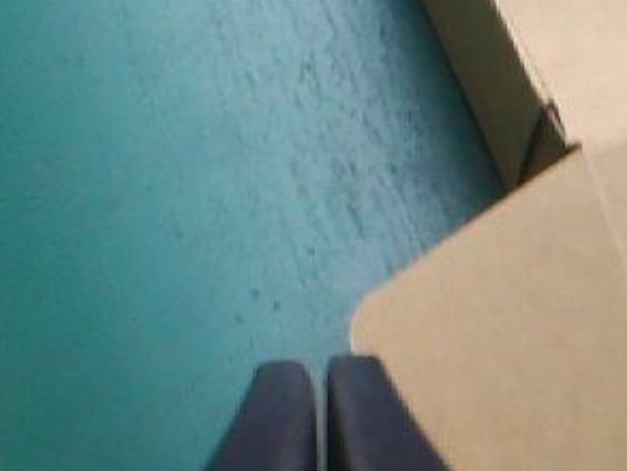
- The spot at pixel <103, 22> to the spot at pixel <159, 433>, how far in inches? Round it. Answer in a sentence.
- I'd say 8 inches.
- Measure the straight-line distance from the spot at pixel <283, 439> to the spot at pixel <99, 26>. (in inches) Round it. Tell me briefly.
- Best guess: 17 inches.
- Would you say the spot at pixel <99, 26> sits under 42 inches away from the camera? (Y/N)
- Y.
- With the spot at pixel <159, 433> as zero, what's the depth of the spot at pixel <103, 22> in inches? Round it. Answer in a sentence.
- It's 3 inches deeper.
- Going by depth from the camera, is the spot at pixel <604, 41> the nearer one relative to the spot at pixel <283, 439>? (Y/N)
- N.
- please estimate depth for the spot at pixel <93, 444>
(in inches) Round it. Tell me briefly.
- Roughly 17 inches.
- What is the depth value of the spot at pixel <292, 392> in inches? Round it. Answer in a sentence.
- I'd estimate 4 inches.
